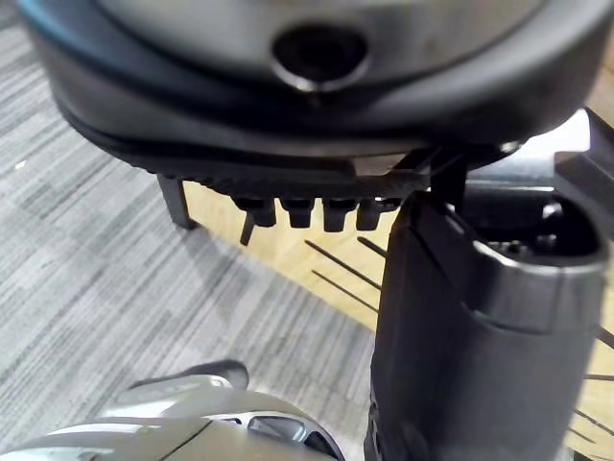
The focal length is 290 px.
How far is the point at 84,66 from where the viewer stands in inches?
1.68

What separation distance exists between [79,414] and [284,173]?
66.9 cm

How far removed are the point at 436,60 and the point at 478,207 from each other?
0.097 ft

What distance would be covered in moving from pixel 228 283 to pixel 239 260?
0.055 meters

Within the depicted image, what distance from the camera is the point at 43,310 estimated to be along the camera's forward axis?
1.677 feet

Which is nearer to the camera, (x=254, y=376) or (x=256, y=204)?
(x=256, y=204)

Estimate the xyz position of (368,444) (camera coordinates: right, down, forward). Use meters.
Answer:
(0.016, 0.063, 0.091)

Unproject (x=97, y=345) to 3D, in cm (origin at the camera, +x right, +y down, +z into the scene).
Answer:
(-40.8, 18.1, 52.4)

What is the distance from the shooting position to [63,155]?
0.581 m

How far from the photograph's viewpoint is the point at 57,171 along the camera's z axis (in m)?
0.571

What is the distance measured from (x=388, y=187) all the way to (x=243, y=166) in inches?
1.43

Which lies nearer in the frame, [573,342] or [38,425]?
[573,342]

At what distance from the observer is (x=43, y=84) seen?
1.972ft

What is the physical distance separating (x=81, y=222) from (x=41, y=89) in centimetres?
31.5

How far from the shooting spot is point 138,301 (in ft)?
1.837

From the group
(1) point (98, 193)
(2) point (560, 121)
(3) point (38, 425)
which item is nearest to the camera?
(2) point (560, 121)

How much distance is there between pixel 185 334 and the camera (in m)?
0.571

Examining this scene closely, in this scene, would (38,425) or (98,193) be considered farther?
(98,193)

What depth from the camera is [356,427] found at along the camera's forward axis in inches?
24.99

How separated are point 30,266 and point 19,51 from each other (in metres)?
0.490

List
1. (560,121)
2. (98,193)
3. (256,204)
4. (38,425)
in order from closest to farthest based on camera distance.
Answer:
(560,121) < (256,204) < (38,425) < (98,193)

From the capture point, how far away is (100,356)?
20.50 inches

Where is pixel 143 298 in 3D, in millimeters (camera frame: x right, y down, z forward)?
(-347, 102, 564)
